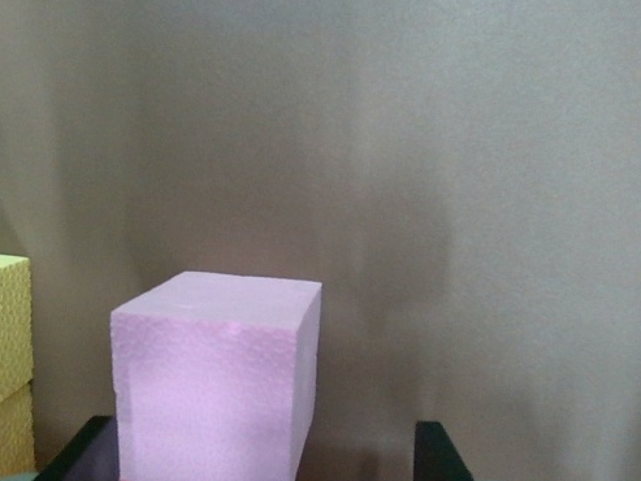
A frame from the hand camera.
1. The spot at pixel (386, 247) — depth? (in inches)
That's 8.0 inches.
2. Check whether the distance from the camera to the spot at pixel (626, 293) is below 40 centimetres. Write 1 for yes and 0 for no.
1
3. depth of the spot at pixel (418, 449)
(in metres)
I'd estimate 0.146 metres.
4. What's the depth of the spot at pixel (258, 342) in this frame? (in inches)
Its depth is about 5.9 inches.
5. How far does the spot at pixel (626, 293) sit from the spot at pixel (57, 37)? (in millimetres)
I'd say 248 millimetres.
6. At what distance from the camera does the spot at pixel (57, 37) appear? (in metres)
0.203 metres or so.
